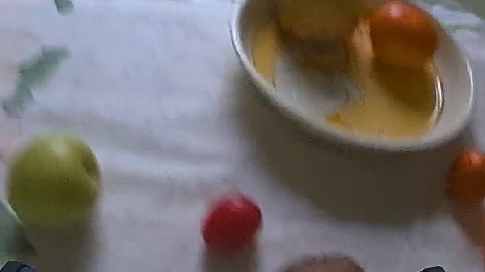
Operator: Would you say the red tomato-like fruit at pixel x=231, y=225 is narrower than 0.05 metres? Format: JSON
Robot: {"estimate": true}
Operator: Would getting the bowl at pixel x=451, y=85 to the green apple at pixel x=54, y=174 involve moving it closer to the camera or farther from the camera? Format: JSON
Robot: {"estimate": "closer"}
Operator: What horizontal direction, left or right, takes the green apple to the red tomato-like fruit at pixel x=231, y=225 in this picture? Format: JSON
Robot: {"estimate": "right"}
